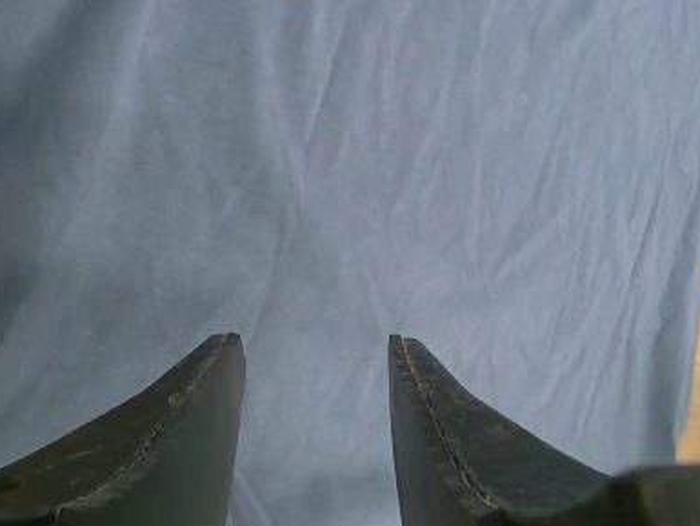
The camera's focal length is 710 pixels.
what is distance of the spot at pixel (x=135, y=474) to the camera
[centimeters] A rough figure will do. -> 8 centimeters.
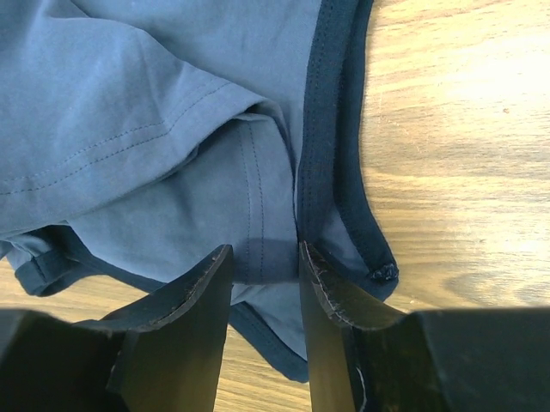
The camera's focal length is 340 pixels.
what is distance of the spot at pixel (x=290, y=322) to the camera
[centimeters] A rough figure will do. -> 18 centimeters.
